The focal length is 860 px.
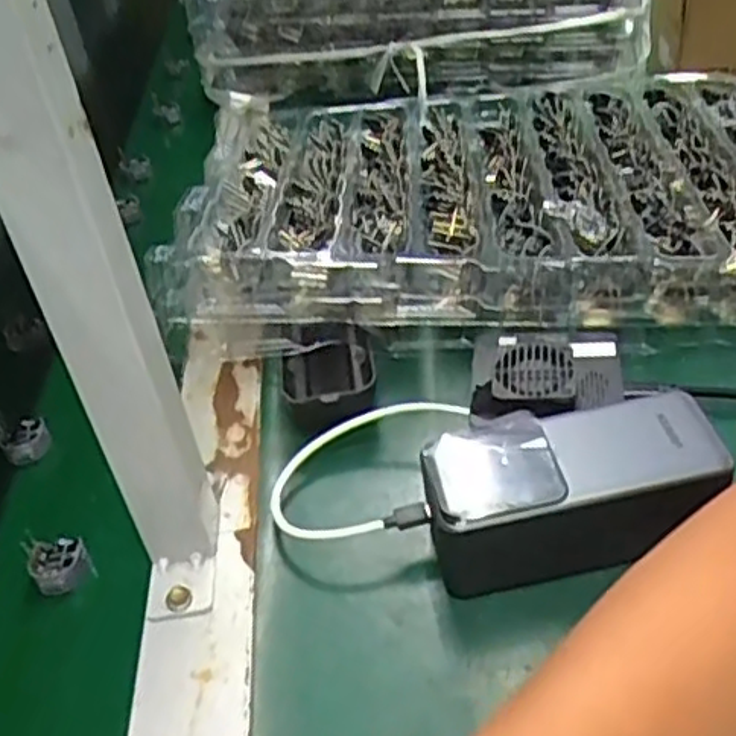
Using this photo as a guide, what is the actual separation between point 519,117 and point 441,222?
0.180m

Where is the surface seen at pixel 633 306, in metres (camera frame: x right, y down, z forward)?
(0.144, -0.033, 0.457)

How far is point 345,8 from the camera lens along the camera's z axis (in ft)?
2.462

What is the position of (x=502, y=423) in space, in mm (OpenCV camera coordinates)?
(64, 26, 407)

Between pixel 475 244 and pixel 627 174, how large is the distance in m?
0.132

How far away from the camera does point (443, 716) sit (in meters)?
0.352

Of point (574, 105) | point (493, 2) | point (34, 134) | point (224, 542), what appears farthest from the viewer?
point (493, 2)

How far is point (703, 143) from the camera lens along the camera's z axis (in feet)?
1.843

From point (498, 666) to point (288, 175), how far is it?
0.348 metres

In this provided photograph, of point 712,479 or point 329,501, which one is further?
point 329,501

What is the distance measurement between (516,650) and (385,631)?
0.057m

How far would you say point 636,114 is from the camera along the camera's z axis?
0.599m

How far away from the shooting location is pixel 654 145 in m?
0.576

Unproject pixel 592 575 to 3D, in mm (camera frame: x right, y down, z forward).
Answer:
(99, 92, 381)

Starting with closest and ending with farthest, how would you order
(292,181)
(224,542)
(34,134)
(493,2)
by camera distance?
(34,134)
(224,542)
(292,181)
(493,2)

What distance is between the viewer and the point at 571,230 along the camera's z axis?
19.14 inches

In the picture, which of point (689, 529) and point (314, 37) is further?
point (314, 37)

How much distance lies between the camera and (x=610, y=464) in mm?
366

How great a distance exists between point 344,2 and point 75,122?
1.718ft

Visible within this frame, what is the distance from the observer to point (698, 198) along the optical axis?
1.695 ft

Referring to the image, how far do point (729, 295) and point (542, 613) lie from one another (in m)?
0.221

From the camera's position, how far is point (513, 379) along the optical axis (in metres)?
0.425
